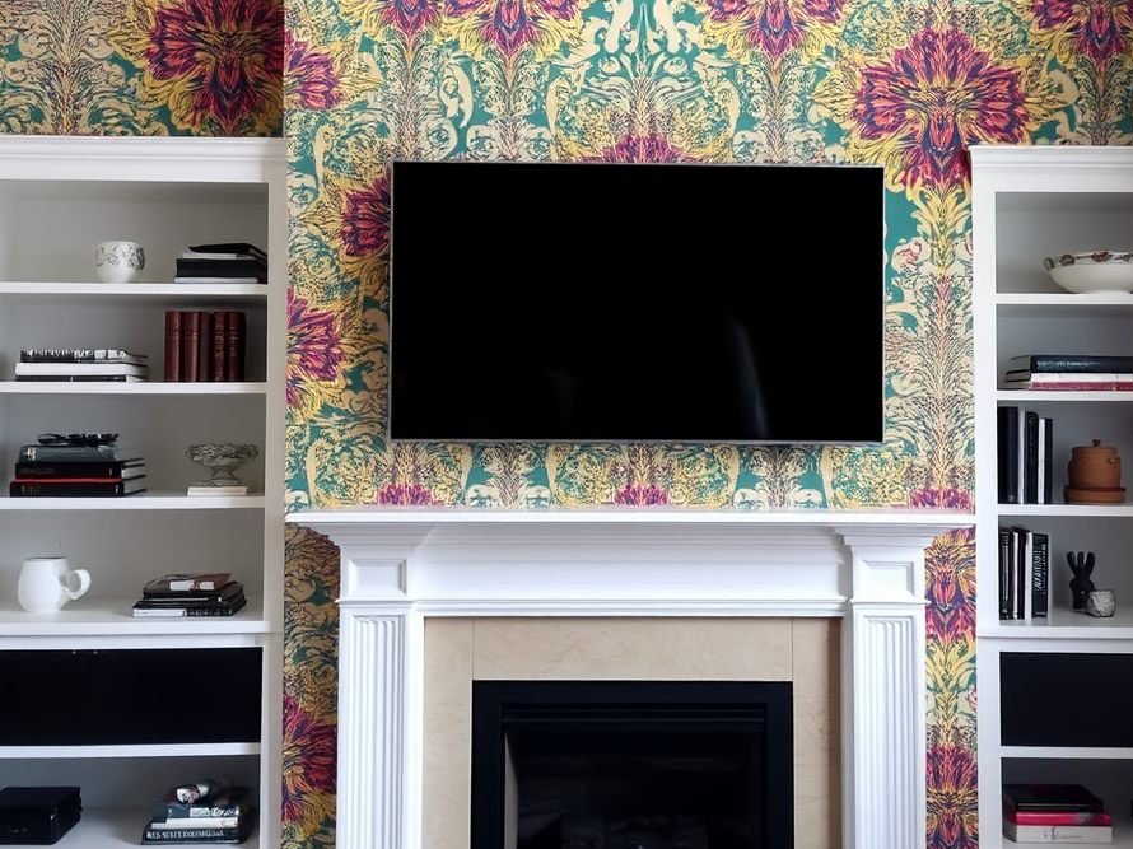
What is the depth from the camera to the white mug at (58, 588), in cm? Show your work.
Edges: (17, 584), (90, 584)
True size parallel to the image plane ≈ 17.4 cm
Apparent size = 90 - 17 = 73 px
Focal length ≈ 1400 px
Distance from the camera = focal length * true size / apparent size = 1400 * 17.4 / 73 = 333.7 cm
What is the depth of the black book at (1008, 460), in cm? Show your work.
Edges: (1010, 405), (1010, 503)
True size parallel to the image plane ≈ 23.6 cm
Apparent size = 503 - 405 = 98 px
Distance from the camera = focal length * true size / apparent size = 1400 * 23.6 / 98 = 337.1 cm
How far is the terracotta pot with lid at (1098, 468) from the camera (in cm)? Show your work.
Edges: (1096, 440), (1096, 504)
True size parallel to the image plane ≈ 15.4 cm
Apparent size = 504 - 440 = 64 px
Distance from the camera = focal length * true size / apparent size = 1400 * 15.4 / 64 = 336.9 cm
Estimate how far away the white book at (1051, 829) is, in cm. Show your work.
Edges: (1002, 826), (1113, 831)
True size parallel to the image plane ≈ 26.3 cm
Apparent size = sqrt((1113 - 1002)^2 + (831 - 826)^2) = 111 px
Distance from the camera = focal length * true size / apparent size = 1400 * 26.3 / 111 = 331.7 cm
